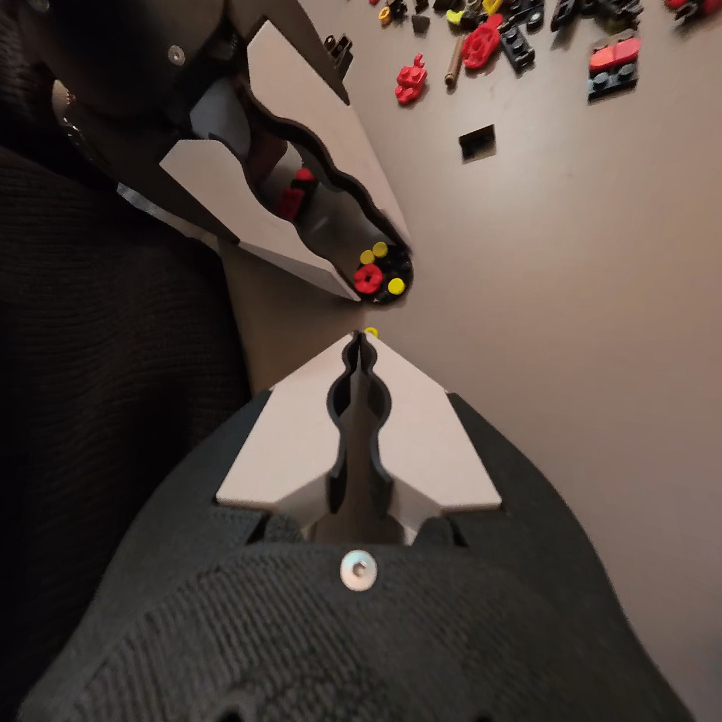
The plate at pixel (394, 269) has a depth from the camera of one hundred fifty-nine millimetres.
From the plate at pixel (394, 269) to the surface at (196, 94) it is one hundred thirteen millimetres.
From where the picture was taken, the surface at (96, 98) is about one hundred eleven millimetres away.
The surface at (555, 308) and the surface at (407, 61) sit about one hundred seventy-four millimetres from each other.
